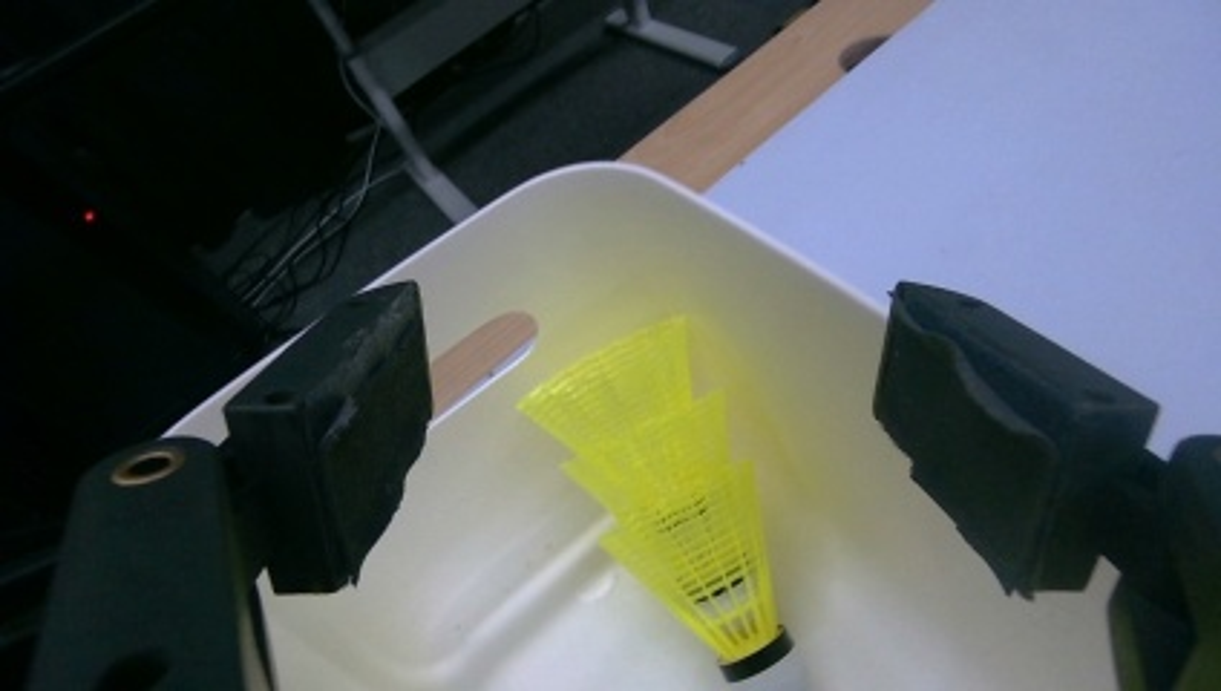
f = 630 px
How long is the yellow shuttlecock at (689,531), as best you can tell? In inches, please. Answer in a sentence.
Answer: I'd say 4.4 inches.
Estimate the yellow shuttlecock at (689,531)'s real width, not how big it looks in the image. In inches, please. Tell me briefly.
Answer: Around 2.3 inches across.
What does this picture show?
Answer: It shows the view between two dark gripper jaws looking down into a white bin that contains nested yellow shuttlecocks.
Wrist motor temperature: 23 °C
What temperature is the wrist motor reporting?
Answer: 23 °C
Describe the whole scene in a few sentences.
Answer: A dark two-jawed gripper is held open over a white plastic bin with bright yellow shuttlecocks stacked inside it. The bin sits by a white surface with a wooden edge. Behind it is a dark floor with loose cables and metal legs.
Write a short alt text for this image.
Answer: Open gripper above a white bin holding stacked yellow shuttlecocks.
